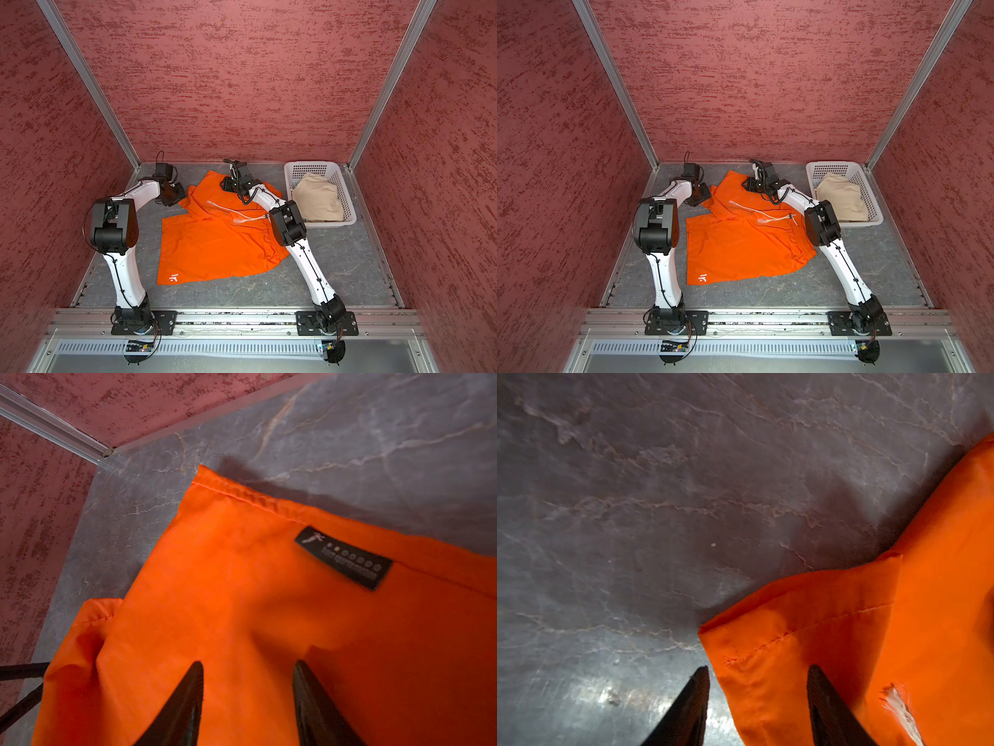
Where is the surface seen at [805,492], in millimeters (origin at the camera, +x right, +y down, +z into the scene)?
(36, -37, 123)

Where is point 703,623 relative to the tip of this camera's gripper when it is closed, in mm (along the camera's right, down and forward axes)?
(-28, -17, 23)

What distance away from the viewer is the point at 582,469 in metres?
0.099

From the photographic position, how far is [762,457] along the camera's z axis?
11.5 cm

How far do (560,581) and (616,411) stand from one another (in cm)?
7.7

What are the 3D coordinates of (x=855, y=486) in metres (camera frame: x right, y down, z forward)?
(0.071, -0.043, 0.130)

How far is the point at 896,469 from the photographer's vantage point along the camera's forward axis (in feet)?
0.443

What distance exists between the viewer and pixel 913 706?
144mm

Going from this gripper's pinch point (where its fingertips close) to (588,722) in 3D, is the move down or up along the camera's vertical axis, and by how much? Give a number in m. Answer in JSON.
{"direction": "down", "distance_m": 0.026}

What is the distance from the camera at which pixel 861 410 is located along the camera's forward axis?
0.410 feet

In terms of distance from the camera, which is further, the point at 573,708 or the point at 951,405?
the point at 951,405

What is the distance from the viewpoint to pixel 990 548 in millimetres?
143

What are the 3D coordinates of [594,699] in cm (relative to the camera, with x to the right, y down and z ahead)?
(-7.5, 6.5, 11.0)

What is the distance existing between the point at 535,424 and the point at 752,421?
0.095 metres

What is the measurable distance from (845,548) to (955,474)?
0.089 meters

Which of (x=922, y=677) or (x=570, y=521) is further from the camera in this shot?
(x=922, y=677)

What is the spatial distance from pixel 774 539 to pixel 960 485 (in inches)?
5.00

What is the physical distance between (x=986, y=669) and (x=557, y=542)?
30.2cm

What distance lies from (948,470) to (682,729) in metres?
0.216

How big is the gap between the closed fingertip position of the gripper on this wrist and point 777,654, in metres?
0.016

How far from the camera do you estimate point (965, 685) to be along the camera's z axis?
0.511 feet

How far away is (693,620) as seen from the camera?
0.382 feet

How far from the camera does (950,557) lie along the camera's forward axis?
0.130 m

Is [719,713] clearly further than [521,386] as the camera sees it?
Yes

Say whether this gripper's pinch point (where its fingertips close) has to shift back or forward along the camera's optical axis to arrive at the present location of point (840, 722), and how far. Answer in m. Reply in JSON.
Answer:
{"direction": "back", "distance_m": 0.032}
